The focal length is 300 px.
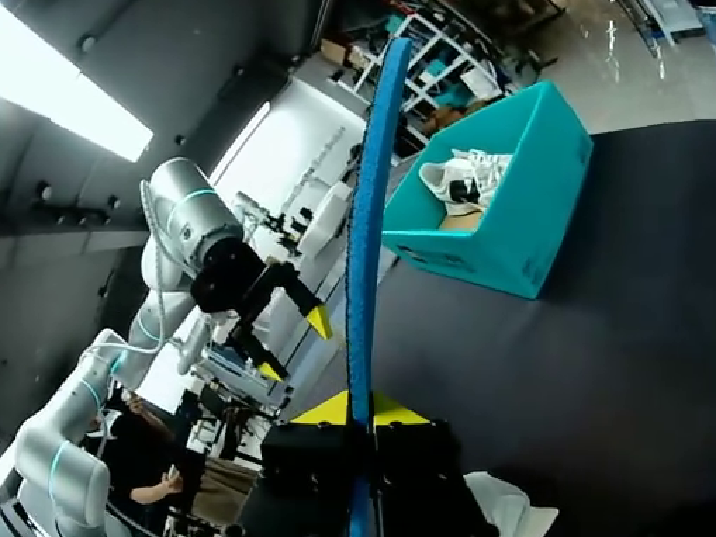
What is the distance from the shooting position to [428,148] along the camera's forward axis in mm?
645

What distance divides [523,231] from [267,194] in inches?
179.73

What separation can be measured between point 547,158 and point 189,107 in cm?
469.9

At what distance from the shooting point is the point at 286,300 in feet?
7.153

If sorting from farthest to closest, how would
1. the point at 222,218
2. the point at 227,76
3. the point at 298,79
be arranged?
the point at 298,79 → the point at 227,76 → the point at 222,218

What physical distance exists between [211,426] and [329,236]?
428.1cm

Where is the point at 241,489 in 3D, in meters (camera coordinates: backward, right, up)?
(-1.050, -0.574, -1.060)

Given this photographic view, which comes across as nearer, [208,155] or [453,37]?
[453,37]

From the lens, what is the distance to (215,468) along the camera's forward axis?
1099mm

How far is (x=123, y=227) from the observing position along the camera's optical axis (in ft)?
9.931

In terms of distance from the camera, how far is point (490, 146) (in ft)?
1.778

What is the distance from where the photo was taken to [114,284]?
3.811 meters

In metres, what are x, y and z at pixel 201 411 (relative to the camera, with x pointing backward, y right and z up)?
(-4.211, -2.751, -2.453)

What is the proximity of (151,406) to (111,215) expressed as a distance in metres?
2.547

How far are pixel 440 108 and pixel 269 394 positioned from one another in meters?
3.618

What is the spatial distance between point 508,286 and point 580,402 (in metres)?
0.185

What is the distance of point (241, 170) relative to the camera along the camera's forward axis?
4.324m

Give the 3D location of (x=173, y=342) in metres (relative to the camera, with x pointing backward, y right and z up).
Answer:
(-1.630, -1.216, -0.469)

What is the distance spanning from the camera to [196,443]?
403.8cm

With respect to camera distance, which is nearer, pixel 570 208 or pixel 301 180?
pixel 570 208

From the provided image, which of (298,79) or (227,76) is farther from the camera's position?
(298,79)

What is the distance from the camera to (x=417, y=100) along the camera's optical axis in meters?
3.718

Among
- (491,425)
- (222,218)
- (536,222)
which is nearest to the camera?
(491,425)
